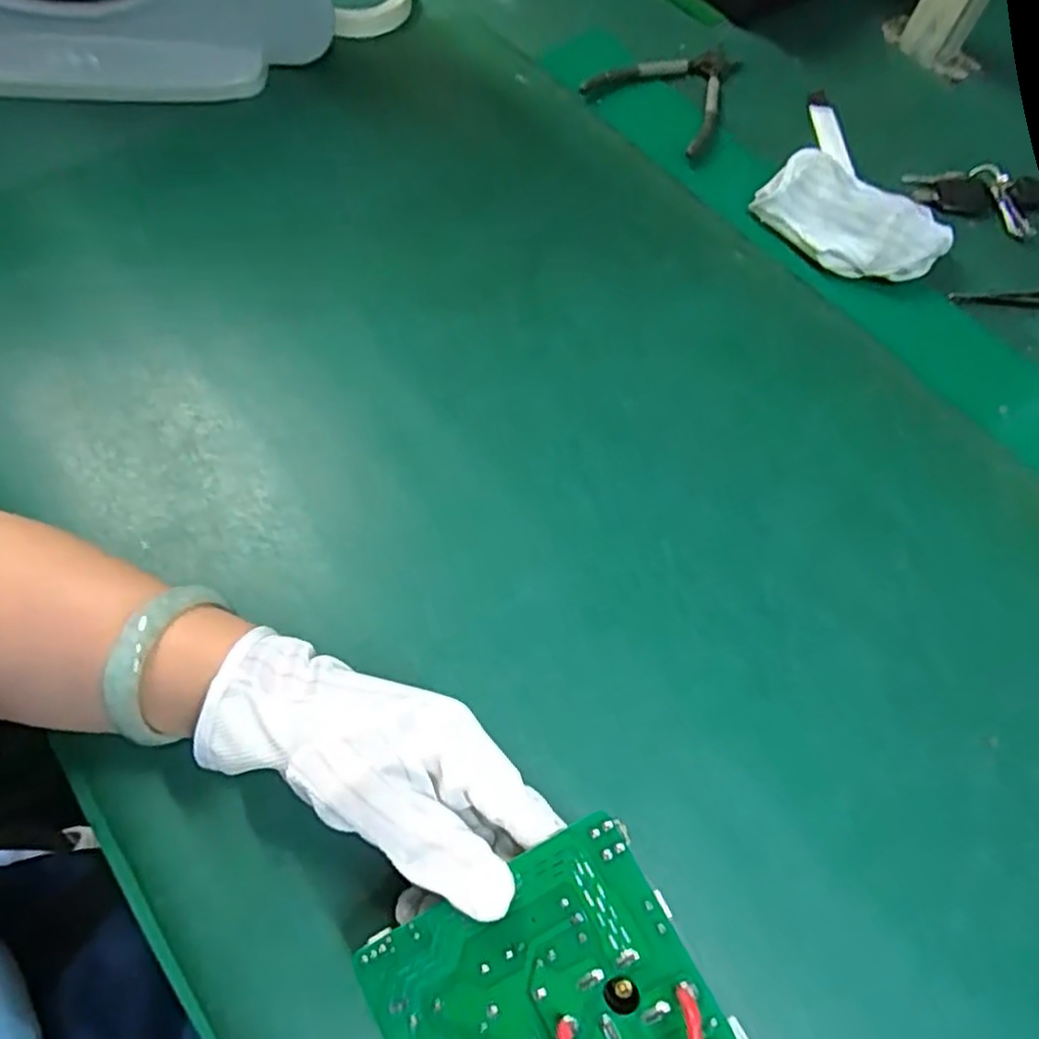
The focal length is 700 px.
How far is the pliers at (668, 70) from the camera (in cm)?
56.8
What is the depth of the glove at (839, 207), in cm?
49.6
